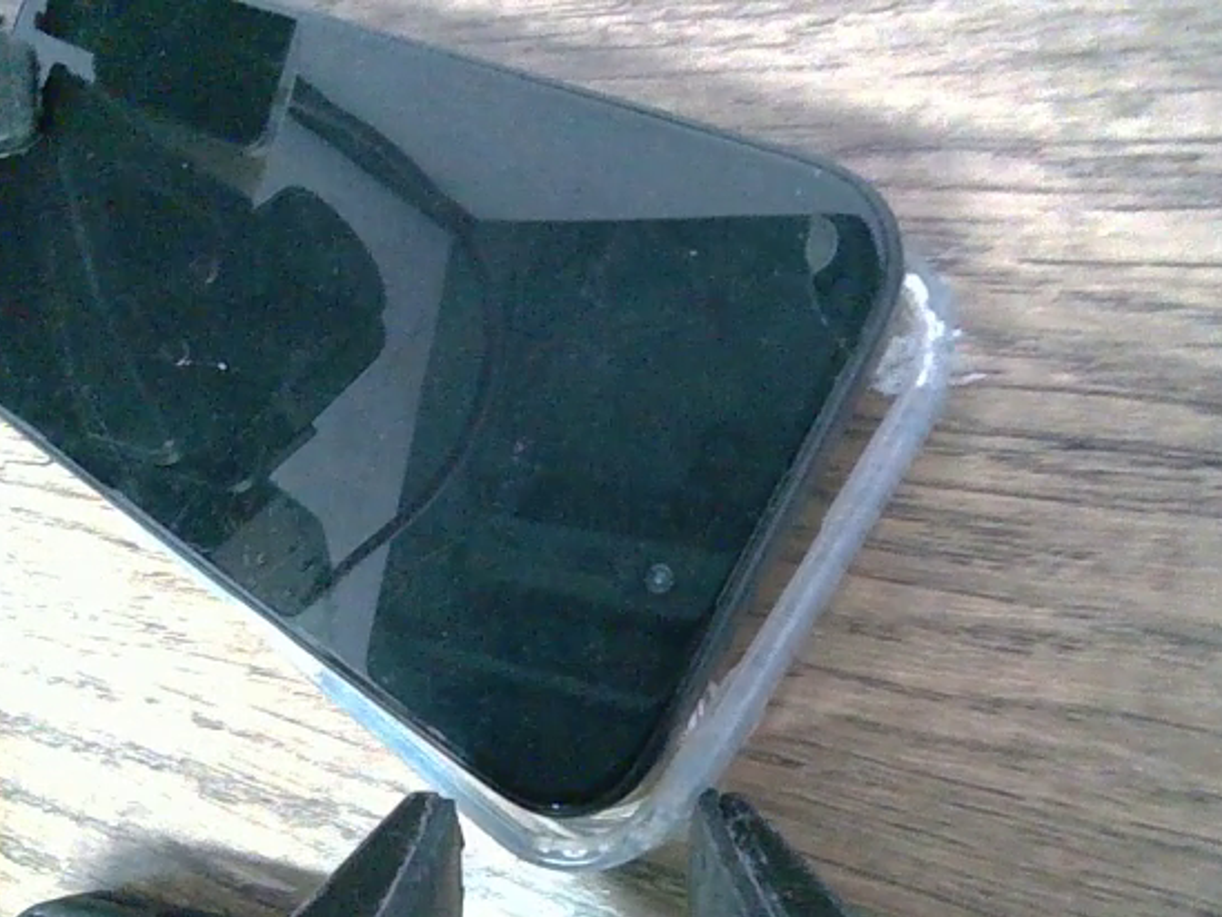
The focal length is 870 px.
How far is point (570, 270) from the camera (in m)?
0.092
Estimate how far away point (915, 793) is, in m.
0.090
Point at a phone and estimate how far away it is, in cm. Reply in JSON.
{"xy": [470, 357], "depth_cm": 9.7}
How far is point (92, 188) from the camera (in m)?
0.125
